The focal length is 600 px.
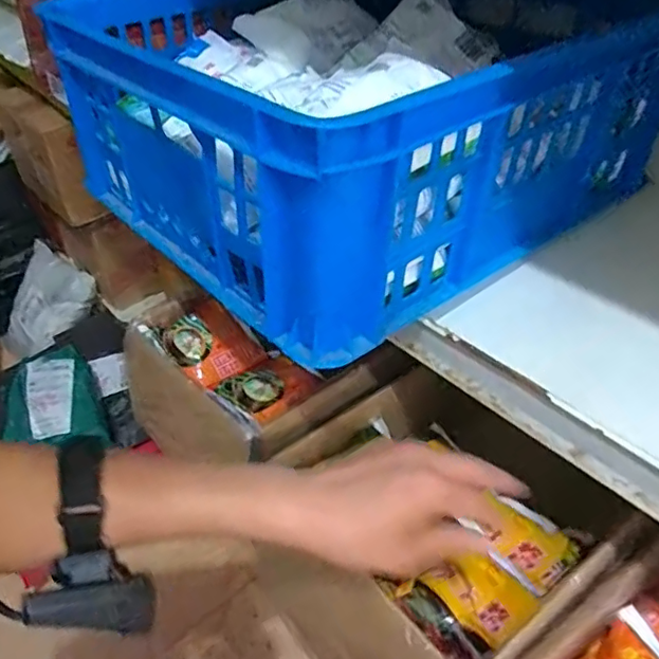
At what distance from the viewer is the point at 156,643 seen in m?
0.791

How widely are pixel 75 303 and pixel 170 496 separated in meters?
0.825

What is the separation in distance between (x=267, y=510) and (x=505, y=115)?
31.1 cm

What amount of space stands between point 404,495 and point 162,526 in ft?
0.494

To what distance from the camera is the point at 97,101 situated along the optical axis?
530 mm

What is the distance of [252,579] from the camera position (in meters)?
0.868

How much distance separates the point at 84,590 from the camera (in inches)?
12.85

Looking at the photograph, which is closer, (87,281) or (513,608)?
(513,608)

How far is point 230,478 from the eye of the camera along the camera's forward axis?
37.0 centimetres

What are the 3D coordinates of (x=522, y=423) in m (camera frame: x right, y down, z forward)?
(0.137, 0.069, 0.453)

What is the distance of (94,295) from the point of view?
107.9 centimetres

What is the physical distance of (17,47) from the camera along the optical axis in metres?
0.901

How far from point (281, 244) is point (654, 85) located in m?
0.385

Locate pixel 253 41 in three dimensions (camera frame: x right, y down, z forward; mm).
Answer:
(-80, -289, 600)

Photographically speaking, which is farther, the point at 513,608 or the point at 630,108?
the point at 630,108

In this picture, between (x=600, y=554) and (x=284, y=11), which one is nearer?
(x=600, y=554)

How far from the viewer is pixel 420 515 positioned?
37.5 centimetres

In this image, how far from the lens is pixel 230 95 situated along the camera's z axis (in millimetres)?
346

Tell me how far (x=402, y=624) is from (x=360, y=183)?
32.9cm

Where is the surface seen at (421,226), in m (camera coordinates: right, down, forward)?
(0.063, -0.073, 0.440)

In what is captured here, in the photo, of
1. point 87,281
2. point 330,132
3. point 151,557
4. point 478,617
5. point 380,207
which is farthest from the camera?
point 87,281

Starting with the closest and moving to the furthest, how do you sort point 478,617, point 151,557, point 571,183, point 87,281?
1. point 478,617
2. point 571,183
3. point 151,557
4. point 87,281

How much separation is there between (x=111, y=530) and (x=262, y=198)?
22.9cm
